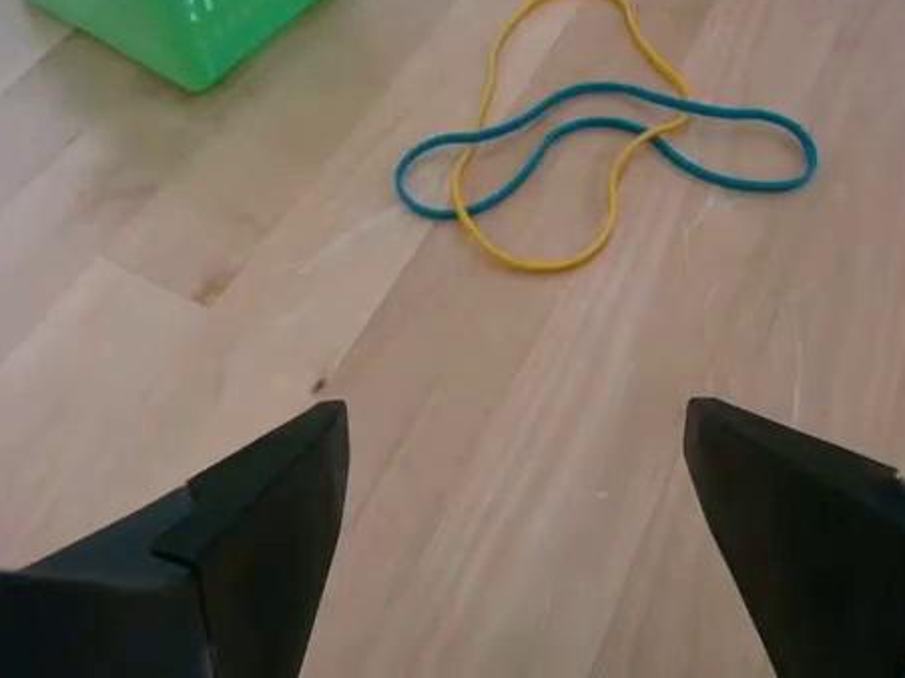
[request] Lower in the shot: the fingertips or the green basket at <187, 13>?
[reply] The fingertips.
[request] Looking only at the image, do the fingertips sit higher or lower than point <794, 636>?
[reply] Higher.
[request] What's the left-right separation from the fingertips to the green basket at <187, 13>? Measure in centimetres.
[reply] Left 9.9 centimeters.
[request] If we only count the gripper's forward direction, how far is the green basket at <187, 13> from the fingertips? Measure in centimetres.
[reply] About 14.0 centimeters.
